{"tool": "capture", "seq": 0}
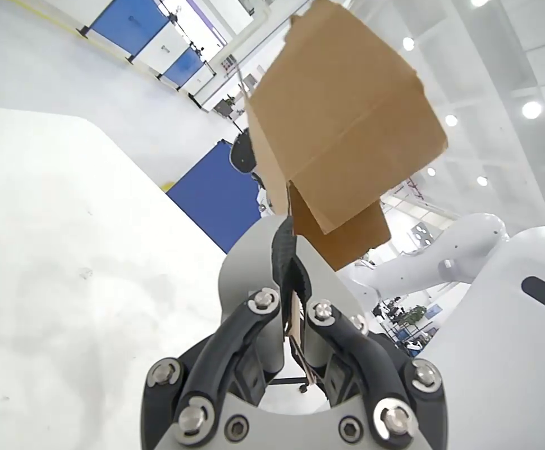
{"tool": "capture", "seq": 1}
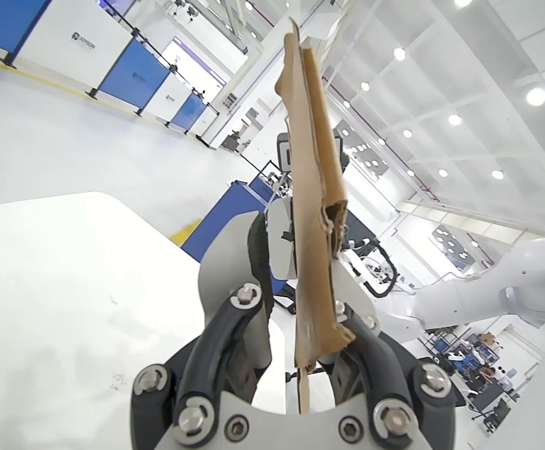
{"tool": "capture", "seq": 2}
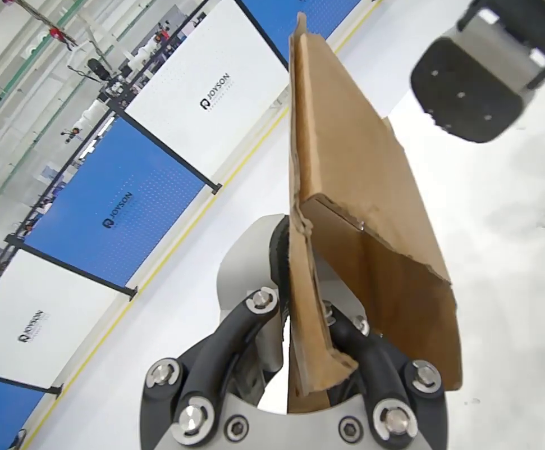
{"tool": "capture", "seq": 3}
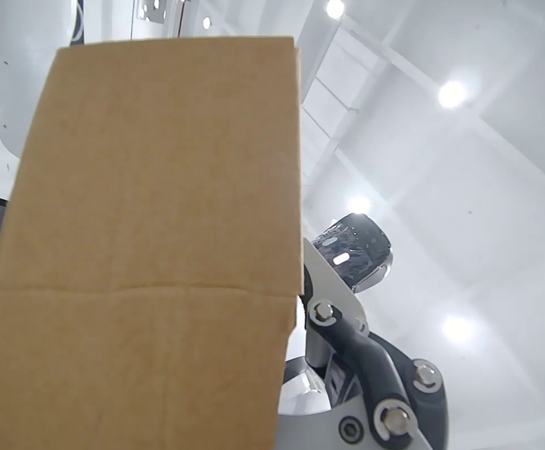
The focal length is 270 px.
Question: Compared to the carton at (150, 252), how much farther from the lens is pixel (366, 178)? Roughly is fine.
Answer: ~426 cm

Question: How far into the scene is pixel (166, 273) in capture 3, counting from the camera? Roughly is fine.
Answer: ~6 cm

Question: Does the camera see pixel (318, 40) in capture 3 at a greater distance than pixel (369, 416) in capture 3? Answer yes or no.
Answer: Yes

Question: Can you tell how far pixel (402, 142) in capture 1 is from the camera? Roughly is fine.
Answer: ~617 cm

